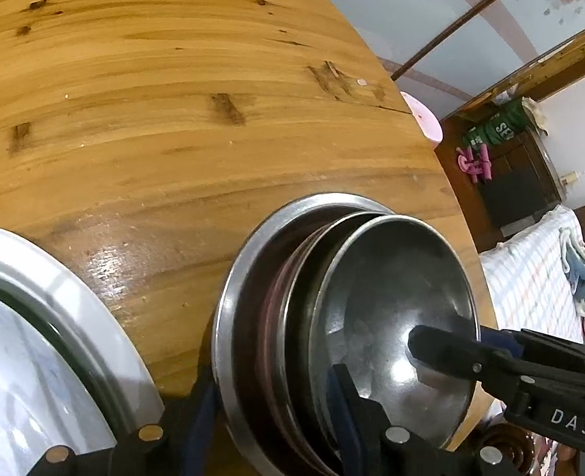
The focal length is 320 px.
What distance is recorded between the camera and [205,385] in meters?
0.098

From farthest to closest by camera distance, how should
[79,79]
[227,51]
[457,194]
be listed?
1. [457,194]
2. [227,51]
3. [79,79]

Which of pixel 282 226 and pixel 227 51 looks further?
pixel 227 51

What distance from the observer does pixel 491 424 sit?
16.81 inches

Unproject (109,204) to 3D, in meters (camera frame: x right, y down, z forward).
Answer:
(-0.095, -0.021, 0.150)

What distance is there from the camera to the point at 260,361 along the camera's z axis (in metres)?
0.113

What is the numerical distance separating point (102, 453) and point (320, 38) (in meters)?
0.391

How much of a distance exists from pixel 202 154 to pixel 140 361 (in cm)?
12.5

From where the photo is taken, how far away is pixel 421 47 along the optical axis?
3.410 ft

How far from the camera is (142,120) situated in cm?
17.6

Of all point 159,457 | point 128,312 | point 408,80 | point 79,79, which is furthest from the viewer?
point 408,80

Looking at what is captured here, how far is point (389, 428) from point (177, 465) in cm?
5.6

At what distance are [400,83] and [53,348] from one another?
1.510 m

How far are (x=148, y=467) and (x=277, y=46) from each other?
0.319m

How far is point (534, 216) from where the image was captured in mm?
1695

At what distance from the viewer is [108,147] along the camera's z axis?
0.160 meters

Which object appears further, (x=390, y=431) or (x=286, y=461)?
(x=286, y=461)

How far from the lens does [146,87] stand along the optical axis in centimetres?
18.6

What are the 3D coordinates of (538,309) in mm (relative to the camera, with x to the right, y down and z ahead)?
(836, 192, 831)

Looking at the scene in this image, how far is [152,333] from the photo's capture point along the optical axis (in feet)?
0.454

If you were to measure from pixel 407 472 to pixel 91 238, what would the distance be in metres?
0.162

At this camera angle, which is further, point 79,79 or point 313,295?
point 79,79

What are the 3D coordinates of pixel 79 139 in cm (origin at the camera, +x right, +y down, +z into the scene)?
(-12.1, -6.3, 15.2)
